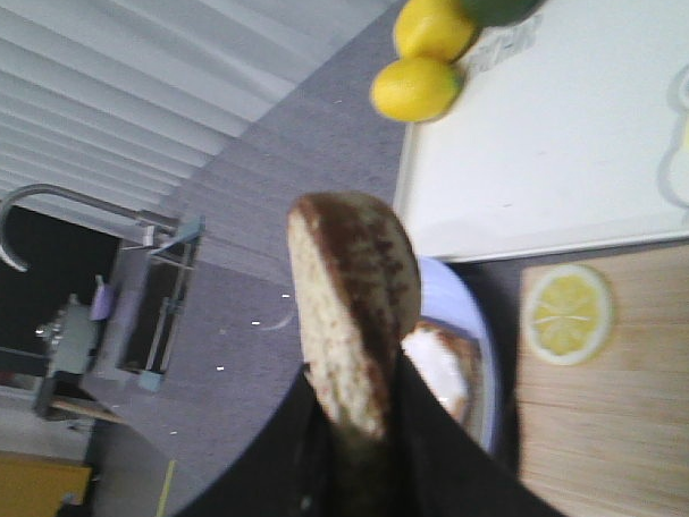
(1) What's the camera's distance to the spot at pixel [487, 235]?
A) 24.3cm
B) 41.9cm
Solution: B)
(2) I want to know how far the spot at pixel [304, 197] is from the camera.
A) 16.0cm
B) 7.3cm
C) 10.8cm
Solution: C)
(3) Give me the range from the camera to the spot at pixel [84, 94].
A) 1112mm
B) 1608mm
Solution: A)
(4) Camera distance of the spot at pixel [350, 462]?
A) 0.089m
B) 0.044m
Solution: A)
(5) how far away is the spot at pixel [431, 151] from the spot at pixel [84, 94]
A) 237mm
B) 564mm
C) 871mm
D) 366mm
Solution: C)
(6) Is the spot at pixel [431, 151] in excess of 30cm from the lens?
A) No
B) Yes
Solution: B)
